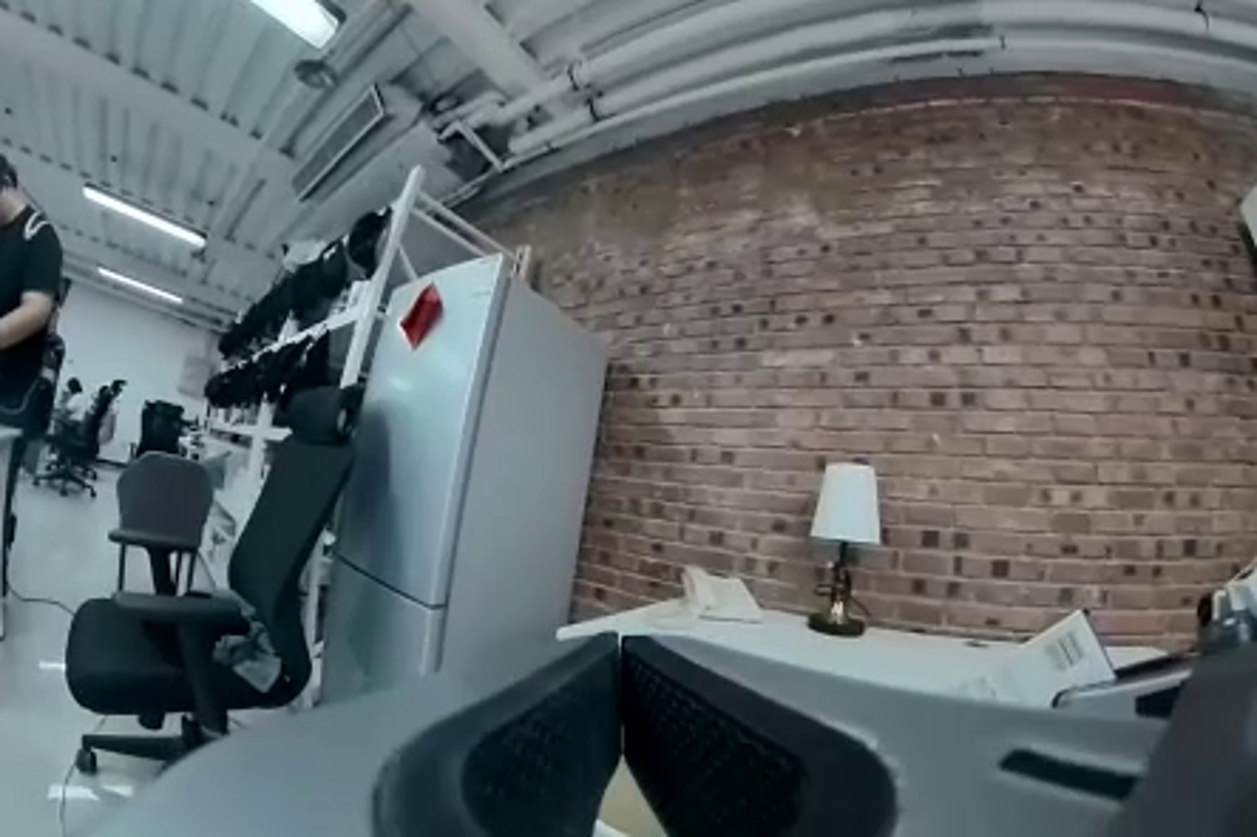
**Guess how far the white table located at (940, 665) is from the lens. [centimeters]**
Roughly 62.5 centimeters.

